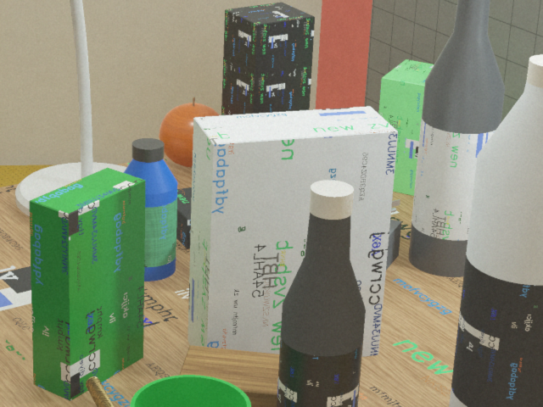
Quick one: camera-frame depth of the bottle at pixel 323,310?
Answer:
About 986 mm
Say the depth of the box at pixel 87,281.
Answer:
About 1117 mm
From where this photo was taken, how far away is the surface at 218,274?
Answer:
About 1153 mm
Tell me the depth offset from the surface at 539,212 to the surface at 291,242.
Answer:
About 160 mm
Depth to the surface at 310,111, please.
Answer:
About 1184 mm
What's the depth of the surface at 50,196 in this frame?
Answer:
About 1104 mm
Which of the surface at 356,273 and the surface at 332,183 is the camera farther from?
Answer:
The surface at 356,273
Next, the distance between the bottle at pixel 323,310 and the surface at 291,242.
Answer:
About 182 mm
